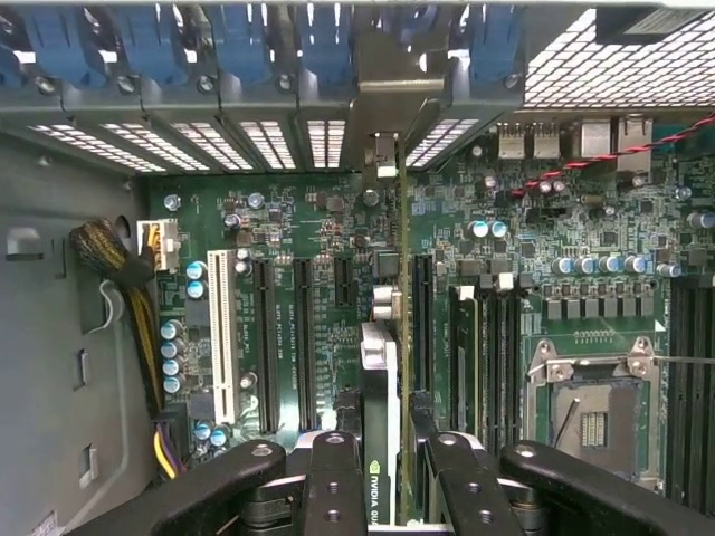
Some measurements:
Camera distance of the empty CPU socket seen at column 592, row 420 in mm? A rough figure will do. 241 millimetres
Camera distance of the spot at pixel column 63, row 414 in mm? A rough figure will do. 155 millimetres
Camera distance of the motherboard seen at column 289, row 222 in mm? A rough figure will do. 225 millimetres
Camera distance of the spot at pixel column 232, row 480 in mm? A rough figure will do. 88 millimetres
